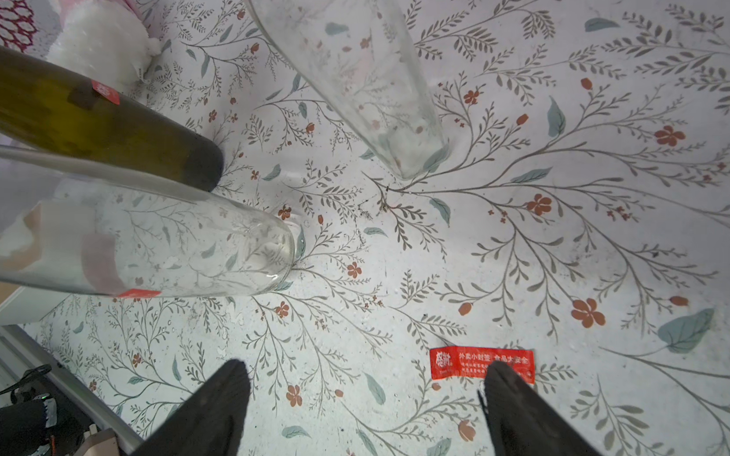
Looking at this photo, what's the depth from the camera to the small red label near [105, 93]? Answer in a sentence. The camera is 270 mm from the small red label near [105, 93].
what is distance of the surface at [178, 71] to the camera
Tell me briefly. Close to 470 mm.
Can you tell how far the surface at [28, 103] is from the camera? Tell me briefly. About 231 mm from the camera.
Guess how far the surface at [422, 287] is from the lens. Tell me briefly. Roughly 258 mm.
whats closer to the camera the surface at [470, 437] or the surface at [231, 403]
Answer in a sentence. That would be the surface at [231, 403].
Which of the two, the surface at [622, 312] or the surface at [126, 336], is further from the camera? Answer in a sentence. The surface at [126, 336] is further away.
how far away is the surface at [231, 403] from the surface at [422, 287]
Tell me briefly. Roughly 191 mm.
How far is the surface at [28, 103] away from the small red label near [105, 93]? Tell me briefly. Straight line: 53 mm.
